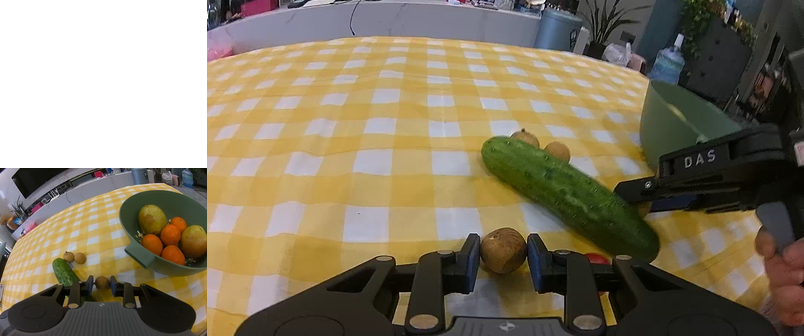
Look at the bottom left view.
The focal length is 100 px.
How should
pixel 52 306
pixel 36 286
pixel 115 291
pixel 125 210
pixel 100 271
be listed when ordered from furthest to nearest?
pixel 36 286 → pixel 100 271 → pixel 125 210 → pixel 115 291 → pixel 52 306

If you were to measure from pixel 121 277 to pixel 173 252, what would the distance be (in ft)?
0.315

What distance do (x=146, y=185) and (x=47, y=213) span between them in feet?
5.516

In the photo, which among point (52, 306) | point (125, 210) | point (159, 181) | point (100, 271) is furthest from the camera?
point (159, 181)

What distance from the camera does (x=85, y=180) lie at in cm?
134.3

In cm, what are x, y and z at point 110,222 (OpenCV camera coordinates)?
(2.4, -9.1, 25.6)

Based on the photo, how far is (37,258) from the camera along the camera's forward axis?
283mm

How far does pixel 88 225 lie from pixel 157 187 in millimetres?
388

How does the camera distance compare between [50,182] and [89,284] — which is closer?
[89,284]

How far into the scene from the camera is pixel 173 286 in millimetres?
120

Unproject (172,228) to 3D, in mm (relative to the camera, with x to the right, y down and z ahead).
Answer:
(119, -45, 126)

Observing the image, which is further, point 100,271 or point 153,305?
point 100,271

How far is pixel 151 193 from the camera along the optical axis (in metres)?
0.159

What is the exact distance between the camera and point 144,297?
6.7 centimetres

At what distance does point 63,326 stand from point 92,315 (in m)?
0.019

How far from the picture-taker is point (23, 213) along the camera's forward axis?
143.0cm

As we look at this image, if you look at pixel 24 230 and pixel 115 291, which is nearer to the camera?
pixel 115 291

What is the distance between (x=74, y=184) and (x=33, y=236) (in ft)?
5.038

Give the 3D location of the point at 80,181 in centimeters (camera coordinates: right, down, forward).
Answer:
(-38.7, -132.8, 134.3)

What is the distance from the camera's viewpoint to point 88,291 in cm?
9.6

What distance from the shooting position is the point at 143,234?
7.56 inches

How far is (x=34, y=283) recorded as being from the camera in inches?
8.83

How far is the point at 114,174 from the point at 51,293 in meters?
1.661
